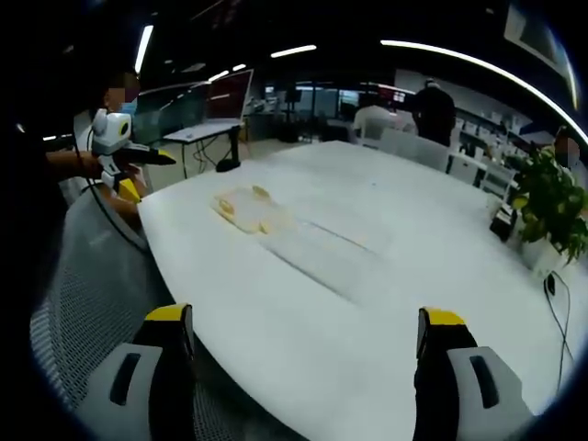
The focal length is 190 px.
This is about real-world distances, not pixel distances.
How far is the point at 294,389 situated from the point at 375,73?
501.1cm

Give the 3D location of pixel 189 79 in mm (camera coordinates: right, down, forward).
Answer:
(-2986, -3848, 3455)

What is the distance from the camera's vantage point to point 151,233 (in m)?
0.331

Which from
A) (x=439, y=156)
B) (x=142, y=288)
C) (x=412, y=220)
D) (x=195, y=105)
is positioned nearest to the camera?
(x=142, y=288)

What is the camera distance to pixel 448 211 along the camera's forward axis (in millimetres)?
463

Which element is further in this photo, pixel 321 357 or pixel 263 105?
pixel 263 105

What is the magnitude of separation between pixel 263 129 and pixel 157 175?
11.378 ft

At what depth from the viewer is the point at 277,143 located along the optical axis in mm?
4573

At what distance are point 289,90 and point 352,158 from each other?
14.840 ft

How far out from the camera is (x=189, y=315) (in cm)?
9.2

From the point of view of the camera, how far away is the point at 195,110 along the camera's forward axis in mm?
3860

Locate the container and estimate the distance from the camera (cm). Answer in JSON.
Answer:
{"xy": [243, 209], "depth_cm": 41.4}

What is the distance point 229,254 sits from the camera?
0.299 metres

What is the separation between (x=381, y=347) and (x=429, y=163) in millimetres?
1122

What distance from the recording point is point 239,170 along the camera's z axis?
0.641 m

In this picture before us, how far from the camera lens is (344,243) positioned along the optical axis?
0.336 m

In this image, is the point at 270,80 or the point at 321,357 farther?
the point at 270,80

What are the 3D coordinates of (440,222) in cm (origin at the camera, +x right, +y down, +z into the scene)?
(35.6, -0.2, 40.8)
